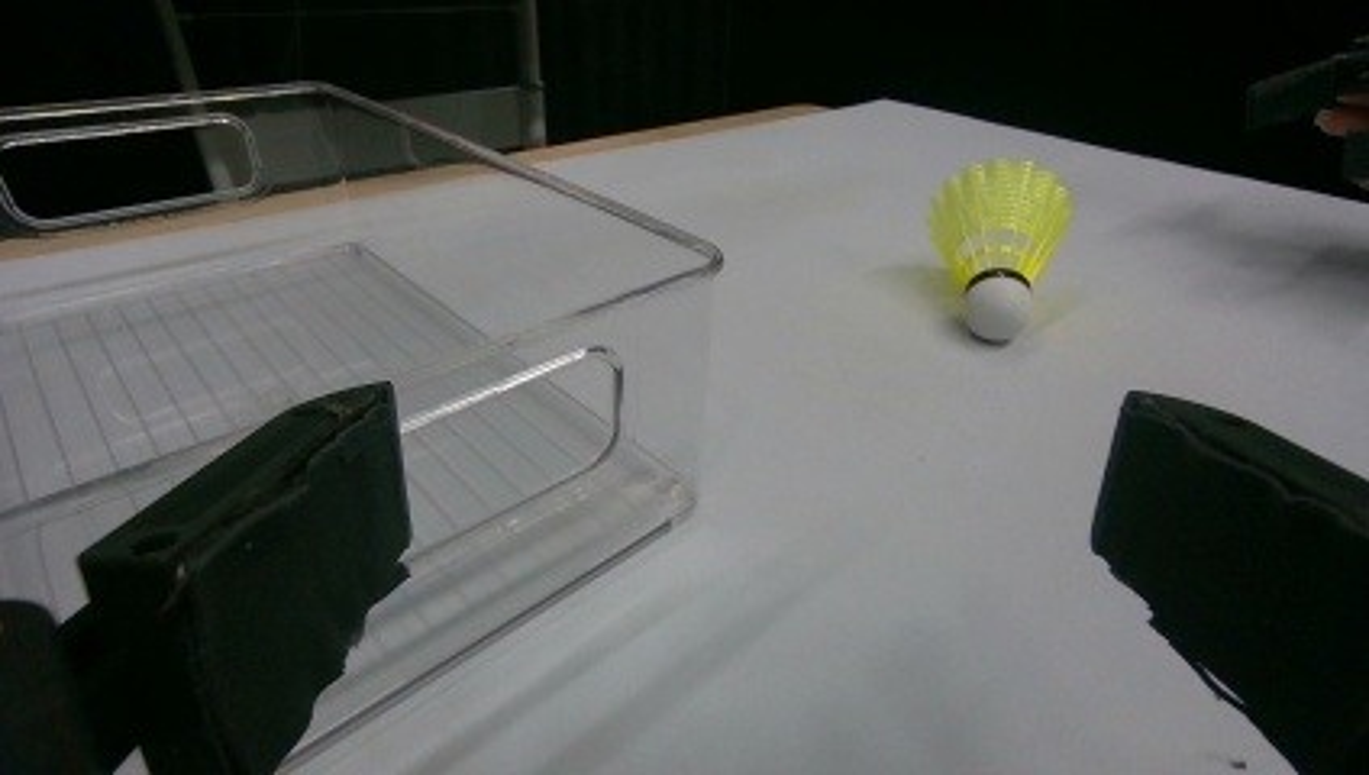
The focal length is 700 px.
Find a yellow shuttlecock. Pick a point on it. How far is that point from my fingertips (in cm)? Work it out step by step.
Where the fingertips would meet: pixel (744, 434), depth ≈ 11.4 cm
Yellow shuttlecock: pixel (999, 205), depth ≈ 31.3 cm
Ahead = object depth - fingertip depth = 31.3 - 11.4 = 19.9 cm
Right of the fingertips ≈ 13.1 cm
Down from the fingertips ≈ -9.0 cm
Total distance = sqrt(ahead^2 + right^2 + down^2) = sqrt(19.9^2 + 13.1^2 + (-9.0)^2) = 25.5 cm
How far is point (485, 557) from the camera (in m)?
0.169
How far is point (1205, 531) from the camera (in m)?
0.072
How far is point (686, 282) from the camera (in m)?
0.155
